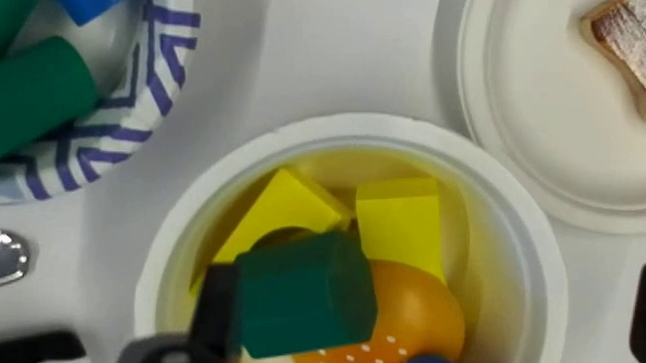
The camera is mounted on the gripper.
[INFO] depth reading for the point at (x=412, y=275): 274 mm
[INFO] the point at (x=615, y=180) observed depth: 322 mm
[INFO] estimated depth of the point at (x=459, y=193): 282 mm
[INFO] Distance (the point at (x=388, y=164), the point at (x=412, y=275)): 43 mm
